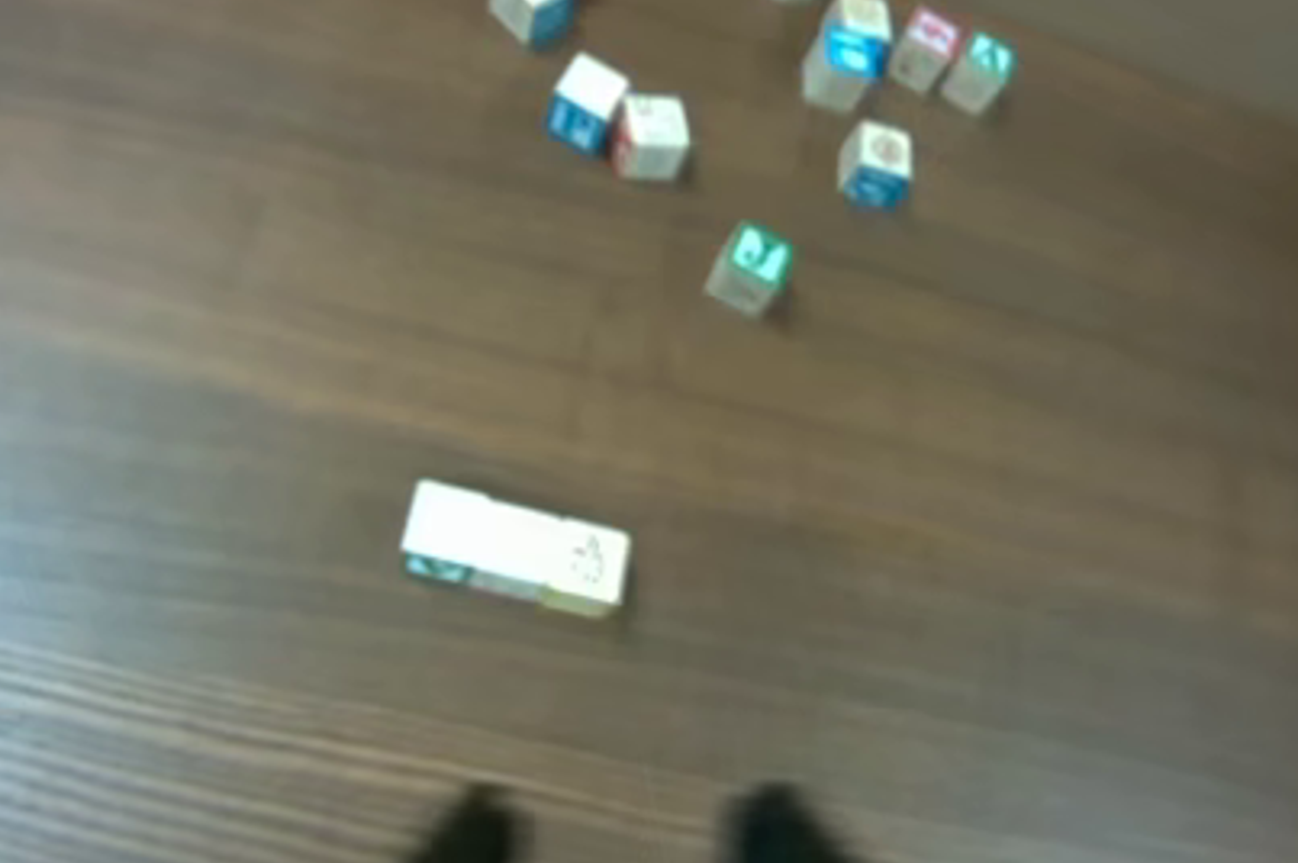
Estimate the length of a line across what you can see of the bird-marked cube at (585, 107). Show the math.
Actual size: about 4.3 cm
Endpoints: (567, 144), (606, 66)
Size in the image = sqrt((606 - 567)^2 + (144 - 66)^2) = 87 px
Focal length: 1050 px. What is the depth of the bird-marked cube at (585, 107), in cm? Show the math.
Depth = focal length * actual size / size in the image = 1050 * 4.3 / 87 = 51.9 cm
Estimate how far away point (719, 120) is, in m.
0.582
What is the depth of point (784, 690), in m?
0.466
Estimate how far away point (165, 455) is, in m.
0.428
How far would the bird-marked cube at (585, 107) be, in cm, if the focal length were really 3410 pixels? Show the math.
Depth = focal length * actual size / size in the image = 3410 * 4.3 / 87 = 168.5 cm
